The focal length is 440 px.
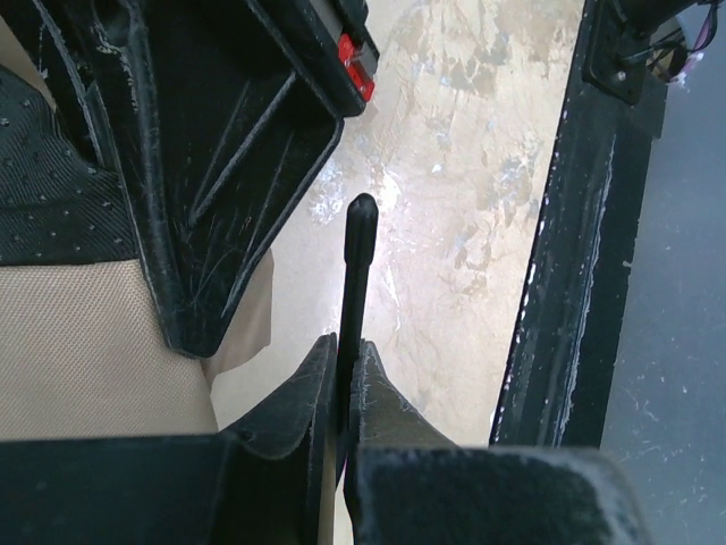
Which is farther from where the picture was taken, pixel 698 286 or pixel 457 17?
pixel 698 286

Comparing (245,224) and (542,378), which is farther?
(542,378)

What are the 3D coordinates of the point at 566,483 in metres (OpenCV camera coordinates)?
(0.014, 0.015, 0.031)

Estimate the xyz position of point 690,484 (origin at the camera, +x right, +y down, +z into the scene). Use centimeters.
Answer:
(30.9, 20.1, 42.2)

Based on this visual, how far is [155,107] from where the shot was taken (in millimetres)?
97

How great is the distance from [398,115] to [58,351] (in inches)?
11.52

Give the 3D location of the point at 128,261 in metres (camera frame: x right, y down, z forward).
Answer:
(-0.059, -0.004, 0.107)

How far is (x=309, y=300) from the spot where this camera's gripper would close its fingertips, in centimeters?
15.7

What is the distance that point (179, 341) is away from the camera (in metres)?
0.113

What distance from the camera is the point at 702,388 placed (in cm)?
44.1

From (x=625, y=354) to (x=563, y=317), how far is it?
8.0 cm

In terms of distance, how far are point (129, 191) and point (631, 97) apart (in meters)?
0.488

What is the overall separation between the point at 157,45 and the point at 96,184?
0.034m

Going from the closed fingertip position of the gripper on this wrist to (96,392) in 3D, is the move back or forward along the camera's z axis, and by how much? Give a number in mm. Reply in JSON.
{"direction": "back", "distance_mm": 34}

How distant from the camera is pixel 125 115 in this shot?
0.094 meters

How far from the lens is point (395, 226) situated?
0.332 m

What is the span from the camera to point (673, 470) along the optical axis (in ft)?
1.362

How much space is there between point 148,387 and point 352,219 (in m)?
0.073

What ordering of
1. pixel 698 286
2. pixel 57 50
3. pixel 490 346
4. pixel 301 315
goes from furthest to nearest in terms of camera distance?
1. pixel 698 286
2. pixel 490 346
3. pixel 301 315
4. pixel 57 50

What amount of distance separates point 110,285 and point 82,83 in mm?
46

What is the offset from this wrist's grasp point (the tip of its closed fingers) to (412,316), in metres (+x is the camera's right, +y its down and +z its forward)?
(0.040, 0.006, 0.183)

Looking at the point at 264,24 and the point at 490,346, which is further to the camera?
the point at 490,346

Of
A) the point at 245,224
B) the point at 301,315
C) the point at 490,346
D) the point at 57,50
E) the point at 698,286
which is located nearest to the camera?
the point at 57,50

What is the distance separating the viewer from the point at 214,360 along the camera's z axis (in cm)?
13.0

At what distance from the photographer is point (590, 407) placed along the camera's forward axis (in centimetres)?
38.3

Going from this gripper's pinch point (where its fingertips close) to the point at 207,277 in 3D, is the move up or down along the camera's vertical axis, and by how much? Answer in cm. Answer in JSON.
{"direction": "up", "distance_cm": 2.4}

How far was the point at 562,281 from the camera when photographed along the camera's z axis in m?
0.388
